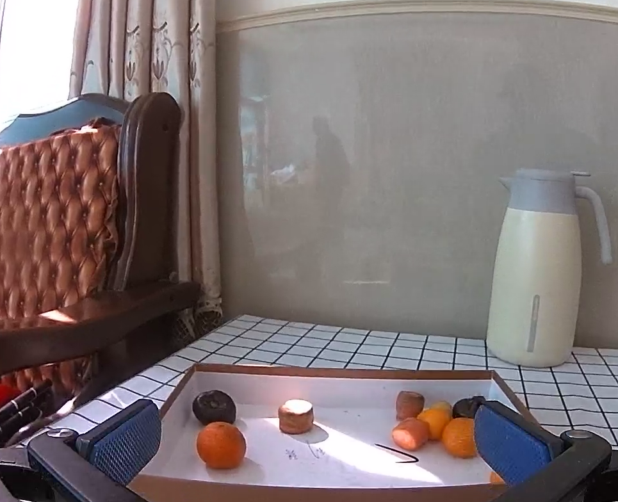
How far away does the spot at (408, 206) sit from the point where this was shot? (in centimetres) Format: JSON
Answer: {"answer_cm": 76}
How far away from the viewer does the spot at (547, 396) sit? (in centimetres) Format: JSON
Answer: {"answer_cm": 50}
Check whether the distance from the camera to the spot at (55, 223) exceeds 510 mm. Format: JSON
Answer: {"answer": true}
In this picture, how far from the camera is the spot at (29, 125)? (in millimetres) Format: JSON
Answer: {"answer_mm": 880}
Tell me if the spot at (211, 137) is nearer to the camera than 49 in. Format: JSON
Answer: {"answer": true}
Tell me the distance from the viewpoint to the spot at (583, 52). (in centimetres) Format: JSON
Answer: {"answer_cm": 63}
